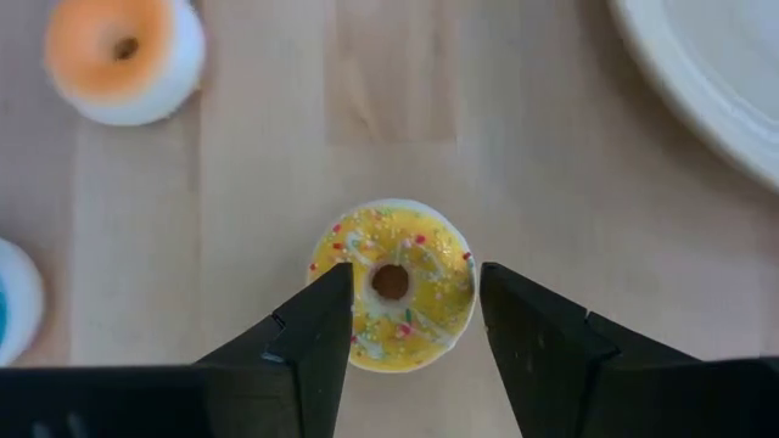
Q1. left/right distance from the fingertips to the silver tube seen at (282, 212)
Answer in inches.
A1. Not in view.

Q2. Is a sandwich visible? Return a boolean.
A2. False

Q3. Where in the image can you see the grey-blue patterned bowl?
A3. Not in frame.

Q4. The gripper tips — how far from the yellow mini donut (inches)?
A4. 0.4 in.

